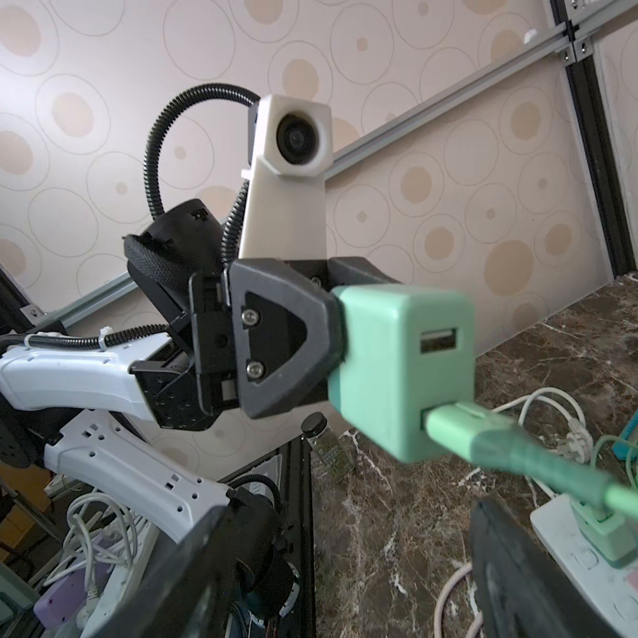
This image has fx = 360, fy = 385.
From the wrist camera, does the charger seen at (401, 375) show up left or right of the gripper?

Right

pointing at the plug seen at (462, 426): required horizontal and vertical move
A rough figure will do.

Right 0.02 metres, up 0.03 metres

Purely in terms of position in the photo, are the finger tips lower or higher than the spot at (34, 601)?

Higher

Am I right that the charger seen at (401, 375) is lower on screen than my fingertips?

No

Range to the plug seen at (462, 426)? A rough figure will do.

Approximately 0.08 metres

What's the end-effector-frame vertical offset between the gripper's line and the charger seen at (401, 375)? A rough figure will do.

Up 0.04 metres

